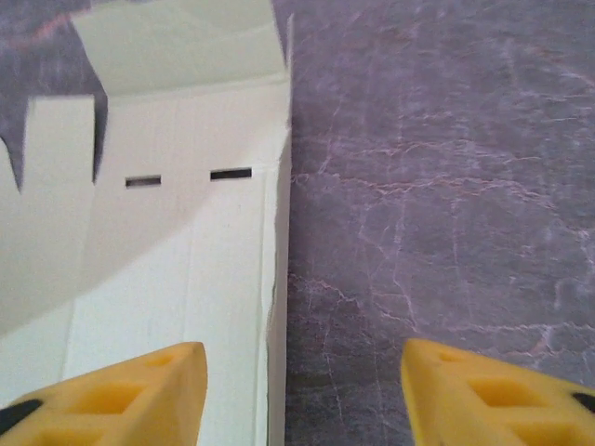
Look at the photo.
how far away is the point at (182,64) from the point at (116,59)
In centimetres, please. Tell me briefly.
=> About 3.3 cm apart.
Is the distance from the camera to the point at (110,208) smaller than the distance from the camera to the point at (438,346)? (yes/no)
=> no
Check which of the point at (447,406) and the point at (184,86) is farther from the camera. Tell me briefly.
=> The farther one is the point at (184,86).
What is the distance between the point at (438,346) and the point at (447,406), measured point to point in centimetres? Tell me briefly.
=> My estimate is 1.8 cm.
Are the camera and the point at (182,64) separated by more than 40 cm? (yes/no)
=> no
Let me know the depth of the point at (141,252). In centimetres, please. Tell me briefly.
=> That's 16.8 cm.
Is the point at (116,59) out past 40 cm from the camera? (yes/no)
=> no
